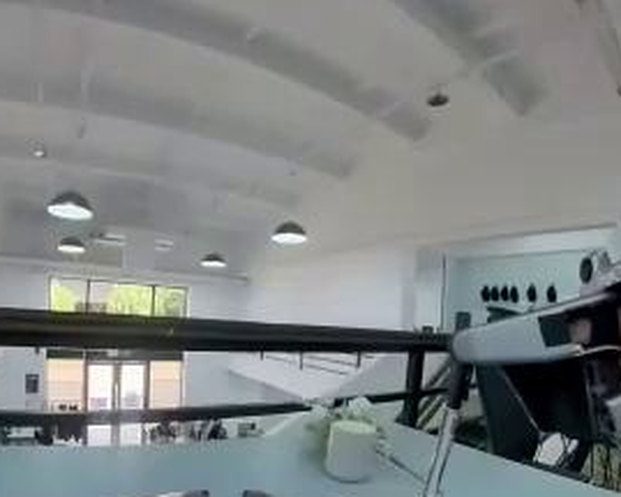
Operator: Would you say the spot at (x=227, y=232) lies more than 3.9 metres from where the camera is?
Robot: yep
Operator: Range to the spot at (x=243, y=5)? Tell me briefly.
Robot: It's 3.15 metres away.
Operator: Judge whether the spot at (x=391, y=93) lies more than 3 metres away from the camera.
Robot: yep
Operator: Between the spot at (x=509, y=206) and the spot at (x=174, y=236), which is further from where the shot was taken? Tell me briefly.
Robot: It's the spot at (x=174, y=236).
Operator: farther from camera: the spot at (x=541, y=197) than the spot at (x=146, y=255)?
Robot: nope
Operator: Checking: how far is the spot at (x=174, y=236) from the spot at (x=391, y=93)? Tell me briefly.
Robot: 4.38 metres
